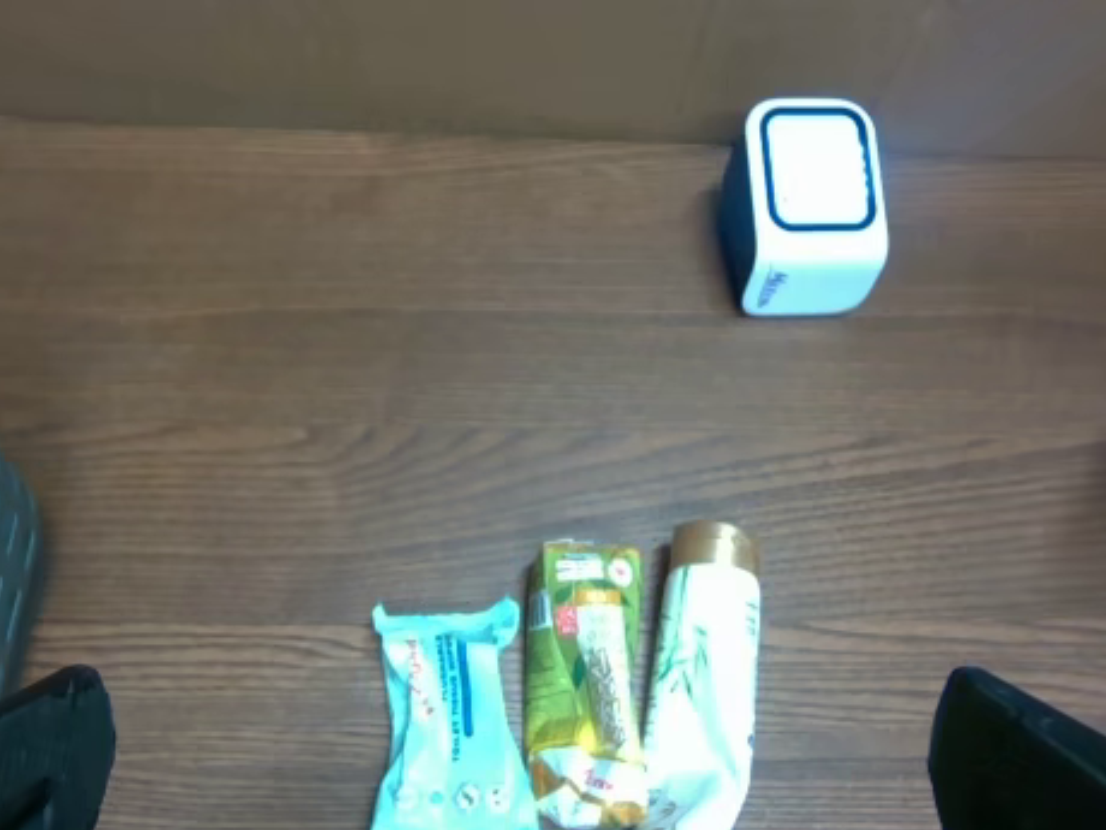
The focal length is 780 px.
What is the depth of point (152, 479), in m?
0.455
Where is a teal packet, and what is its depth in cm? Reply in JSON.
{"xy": [453, 816], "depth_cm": 36.6}
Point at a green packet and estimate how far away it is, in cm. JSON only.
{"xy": [587, 578], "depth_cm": 39.9}
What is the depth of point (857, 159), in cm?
49.9
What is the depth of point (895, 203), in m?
0.590
